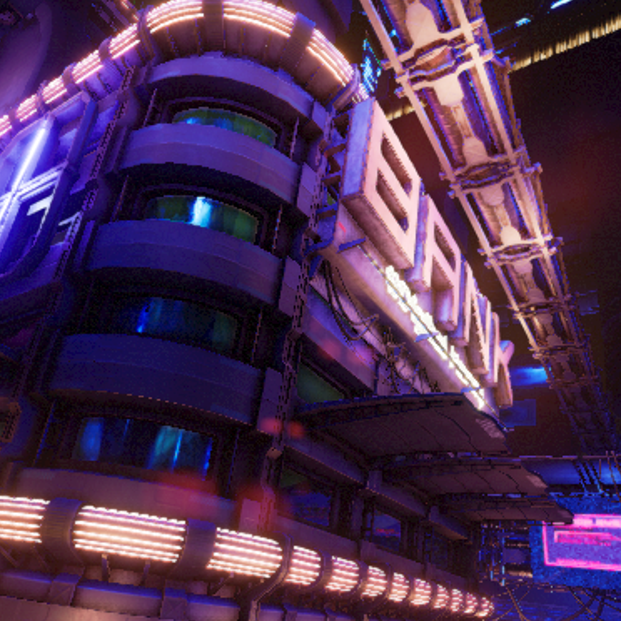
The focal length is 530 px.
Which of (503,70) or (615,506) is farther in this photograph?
(615,506)

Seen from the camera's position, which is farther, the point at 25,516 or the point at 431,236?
the point at 431,236

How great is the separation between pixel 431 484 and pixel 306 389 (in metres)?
6.32

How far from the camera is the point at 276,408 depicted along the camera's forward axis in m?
11.9

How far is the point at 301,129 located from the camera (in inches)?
630

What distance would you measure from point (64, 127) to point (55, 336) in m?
9.10

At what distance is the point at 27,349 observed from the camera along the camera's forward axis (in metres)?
11.9

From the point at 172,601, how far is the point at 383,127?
43.4 ft

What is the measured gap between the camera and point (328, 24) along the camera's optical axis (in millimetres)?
22297

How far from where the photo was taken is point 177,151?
13.9 m

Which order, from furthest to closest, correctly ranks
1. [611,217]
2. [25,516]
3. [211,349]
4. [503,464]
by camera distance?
[611,217] > [503,464] > [211,349] > [25,516]

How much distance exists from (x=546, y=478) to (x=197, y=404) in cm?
2169

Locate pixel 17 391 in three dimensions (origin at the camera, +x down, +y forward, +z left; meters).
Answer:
(1.77, 11.24, 6.24)

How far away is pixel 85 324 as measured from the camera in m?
12.5

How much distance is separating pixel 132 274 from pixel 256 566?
700 centimetres

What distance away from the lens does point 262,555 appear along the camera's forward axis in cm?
984

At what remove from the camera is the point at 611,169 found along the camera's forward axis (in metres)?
76.1

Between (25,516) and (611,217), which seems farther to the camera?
(611,217)

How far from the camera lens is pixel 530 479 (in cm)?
1543

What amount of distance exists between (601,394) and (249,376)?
33482 millimetres

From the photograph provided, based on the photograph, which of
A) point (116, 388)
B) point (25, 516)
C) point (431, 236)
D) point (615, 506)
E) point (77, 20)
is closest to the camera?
point (25, 516)

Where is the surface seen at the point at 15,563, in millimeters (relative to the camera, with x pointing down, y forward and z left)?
(4818, 9520, 5615)

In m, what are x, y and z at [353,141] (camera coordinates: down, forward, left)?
(-4.41, 15.30, -1.15)
